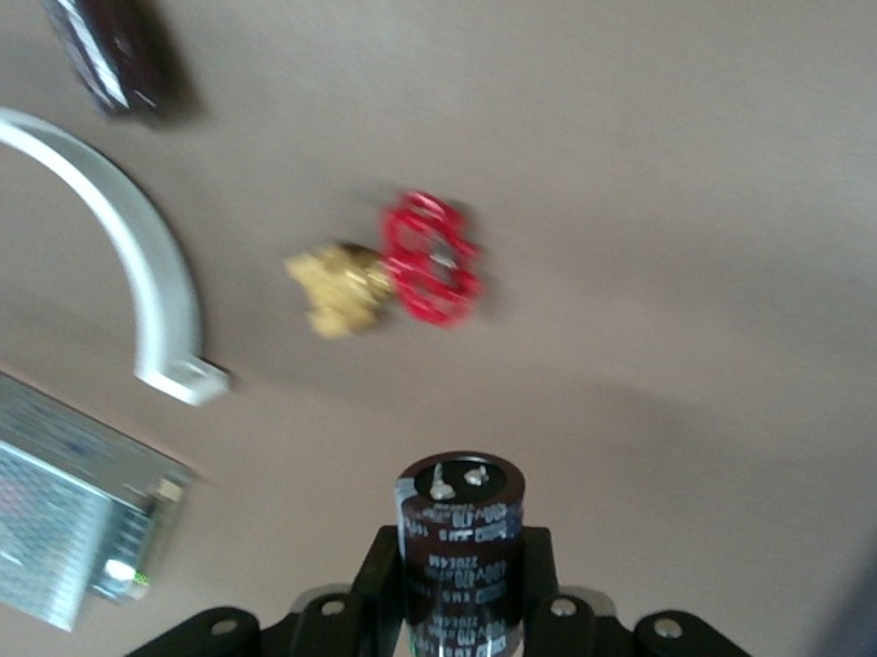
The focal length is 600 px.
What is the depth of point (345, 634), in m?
0.11
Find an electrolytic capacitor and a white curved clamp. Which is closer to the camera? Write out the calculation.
Electrolytic capacitor: pixel (461, 558), depth: about 13.4 cm
White curved clamp: pixel (149, 282), depth: about 25.0 cm
Compare the depths: 13.4 < 25.0
Closer to the camera: electrolytic capacitor
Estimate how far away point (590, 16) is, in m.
0.22
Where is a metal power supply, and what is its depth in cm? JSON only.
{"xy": [70, 520], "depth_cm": 28.5}
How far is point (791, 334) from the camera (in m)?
0.25
